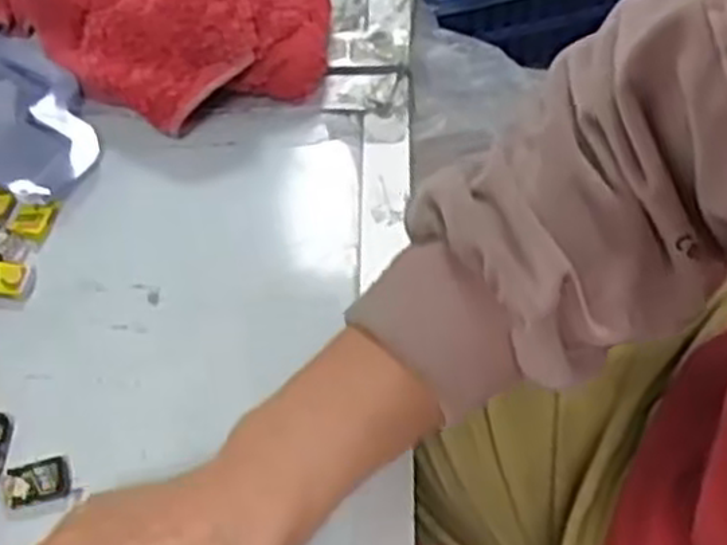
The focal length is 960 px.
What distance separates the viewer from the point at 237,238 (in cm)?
47.6

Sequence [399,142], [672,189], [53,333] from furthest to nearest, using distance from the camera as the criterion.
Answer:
1. [399,142]
2. [53,333]
3. [672,189]

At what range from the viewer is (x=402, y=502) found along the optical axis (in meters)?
0.392

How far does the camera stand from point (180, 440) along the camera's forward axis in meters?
0.427

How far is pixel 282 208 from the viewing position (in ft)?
1.596

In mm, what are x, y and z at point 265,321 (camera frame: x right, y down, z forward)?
(-47, 23, 459)

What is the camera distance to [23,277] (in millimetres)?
459

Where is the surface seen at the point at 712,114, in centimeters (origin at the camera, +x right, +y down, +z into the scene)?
(11.3, -5.2, 31.9)

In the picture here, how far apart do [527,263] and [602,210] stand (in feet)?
0.112

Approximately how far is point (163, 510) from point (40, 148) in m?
0.237

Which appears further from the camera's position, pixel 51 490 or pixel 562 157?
pixel 51 490

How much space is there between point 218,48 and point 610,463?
0.277 meters

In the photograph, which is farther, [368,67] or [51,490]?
[368,67]

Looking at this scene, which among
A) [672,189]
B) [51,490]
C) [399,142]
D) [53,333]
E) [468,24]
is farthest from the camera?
[468,24]

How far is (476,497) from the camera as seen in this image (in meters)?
0.517

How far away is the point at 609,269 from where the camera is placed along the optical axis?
359mm

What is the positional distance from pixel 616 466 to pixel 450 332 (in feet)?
0.480

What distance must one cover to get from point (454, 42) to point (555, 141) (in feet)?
0.934

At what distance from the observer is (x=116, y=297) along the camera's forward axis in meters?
0.460

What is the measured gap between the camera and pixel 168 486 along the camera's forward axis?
350mm

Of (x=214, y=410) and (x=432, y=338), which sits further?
(x=214, y=410)

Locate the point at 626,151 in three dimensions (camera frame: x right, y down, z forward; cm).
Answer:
(9.2, -4.3, 34.3)

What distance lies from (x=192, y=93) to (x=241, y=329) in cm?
12.4
